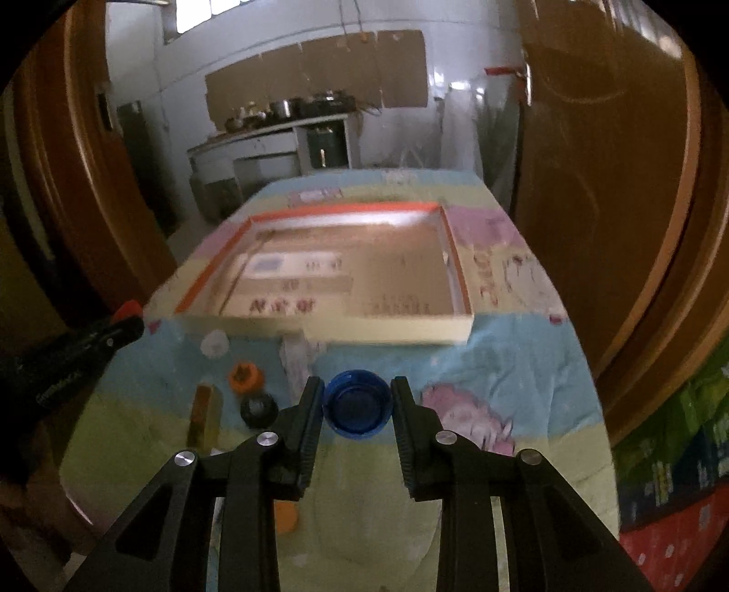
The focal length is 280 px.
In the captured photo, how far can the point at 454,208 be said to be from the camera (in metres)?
0.43

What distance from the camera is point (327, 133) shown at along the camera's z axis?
1517 millimetres

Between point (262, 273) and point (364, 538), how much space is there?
30.3 centimetres

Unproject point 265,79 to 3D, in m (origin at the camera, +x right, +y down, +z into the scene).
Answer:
(-0.735, -1.811, 1.544)

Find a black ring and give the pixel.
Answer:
[259,410]

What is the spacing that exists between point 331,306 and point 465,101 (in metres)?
1.38

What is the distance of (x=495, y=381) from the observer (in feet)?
0.66

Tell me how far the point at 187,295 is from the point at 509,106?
1620 mm

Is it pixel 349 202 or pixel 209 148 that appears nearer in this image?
pixel 349 202

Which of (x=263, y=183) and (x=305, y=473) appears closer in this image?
(x=305, y=473)

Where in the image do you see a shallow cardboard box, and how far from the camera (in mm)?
(387, 335), 231 mm

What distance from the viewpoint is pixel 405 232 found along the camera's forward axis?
36.8 centimetres

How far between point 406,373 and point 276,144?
178.3 cm

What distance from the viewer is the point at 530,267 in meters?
0.30

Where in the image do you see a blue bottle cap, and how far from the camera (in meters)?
(358, 403), 0.119 meters

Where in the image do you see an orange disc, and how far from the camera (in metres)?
(286, 517), 0.134 metres

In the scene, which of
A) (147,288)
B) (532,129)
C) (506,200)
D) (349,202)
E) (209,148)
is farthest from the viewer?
(209,148)

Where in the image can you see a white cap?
(214, 343)

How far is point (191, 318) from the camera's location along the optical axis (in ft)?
0.83

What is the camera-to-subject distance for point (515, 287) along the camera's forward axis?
275mm

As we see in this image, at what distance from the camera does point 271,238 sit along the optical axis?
0.40 metres

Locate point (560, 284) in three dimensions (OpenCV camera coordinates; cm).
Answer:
(57.2, -7.7, 65.0)

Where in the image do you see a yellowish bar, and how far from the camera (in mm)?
(204, 417), 186 mm
